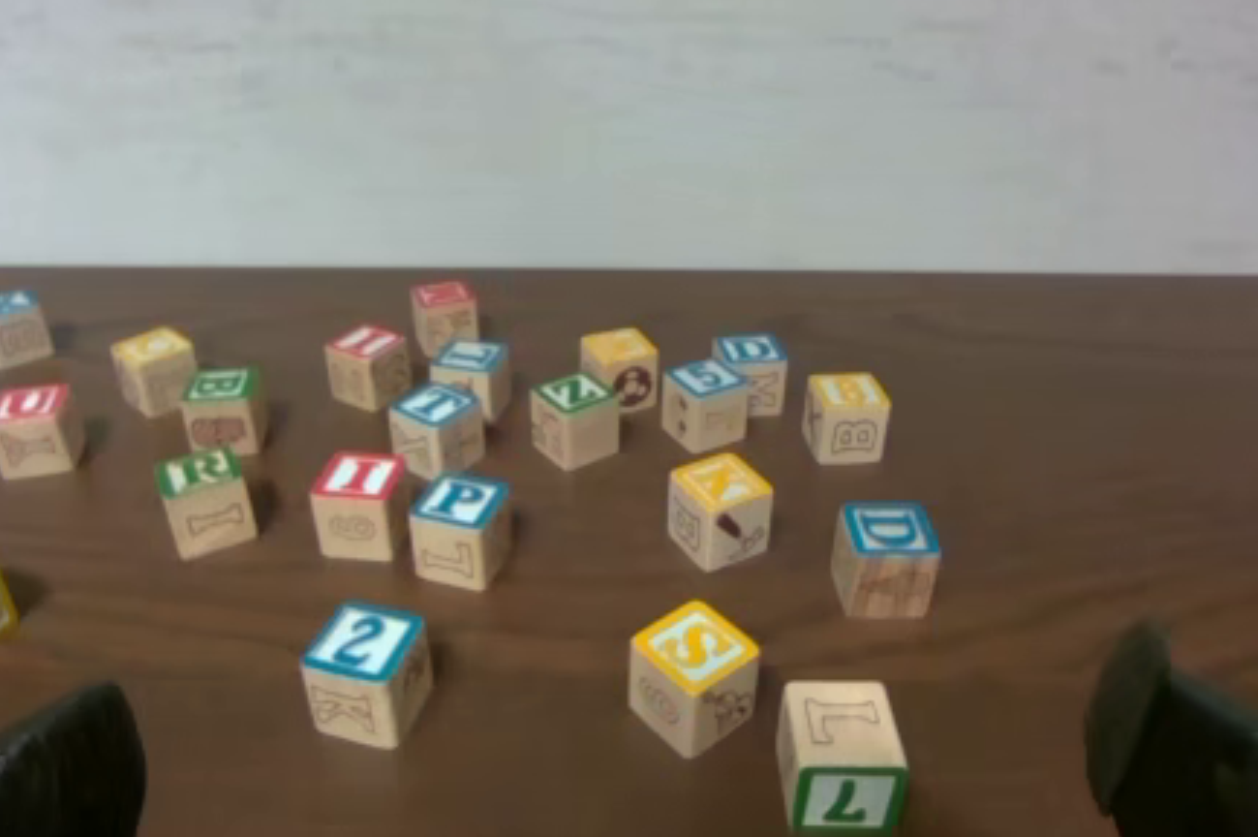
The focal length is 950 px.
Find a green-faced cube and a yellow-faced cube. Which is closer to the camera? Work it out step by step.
Green-faced cube: at (835, 739), depth ≈ 25.8 cm
Yellow-faced cube: at (719, 504), depth ≈ 34.7 cm
Depths: 25.8 < 34.7
Answer: green-faced cube
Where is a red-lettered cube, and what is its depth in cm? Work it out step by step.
Position in the image: (27, 422)
Opposite edges: (27, 386), (40, 475)
Apparent size = sqrt((40 - 27)^2 + (475 - 386)^2) = 90 px
True size ≈ 4.0 cm
Depth = focal length * true size / apparent size = 950 * 4.0 / 90 = 42.2 cm
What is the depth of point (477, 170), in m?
0.58
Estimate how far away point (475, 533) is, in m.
0.34
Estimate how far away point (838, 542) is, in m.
0.34
